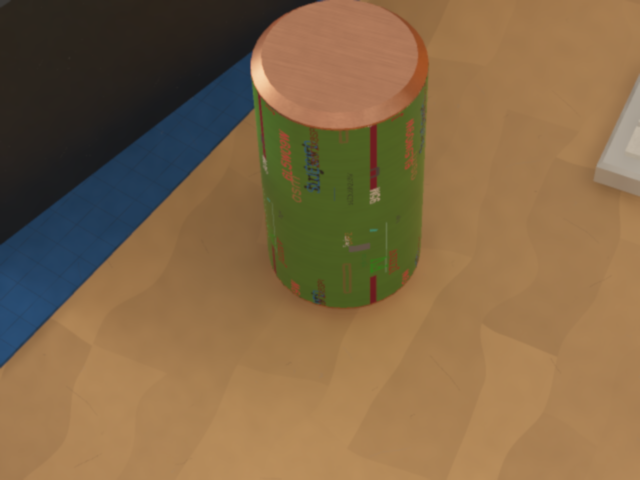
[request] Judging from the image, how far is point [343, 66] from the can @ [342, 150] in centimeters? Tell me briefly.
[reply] Somewhere around 3.1 cm.
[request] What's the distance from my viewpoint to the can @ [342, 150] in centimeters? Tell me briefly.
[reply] Looks like 52.9 cm.
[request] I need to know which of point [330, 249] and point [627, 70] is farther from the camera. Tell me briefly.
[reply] It would be point [627, 70].
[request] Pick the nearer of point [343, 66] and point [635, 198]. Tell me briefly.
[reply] Pretty sure it's point [343, 66].
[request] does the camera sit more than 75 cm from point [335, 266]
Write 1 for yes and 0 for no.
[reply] 0
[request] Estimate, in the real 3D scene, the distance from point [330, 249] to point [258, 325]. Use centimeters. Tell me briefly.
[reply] Roughly 5.6 cm in a straight line.
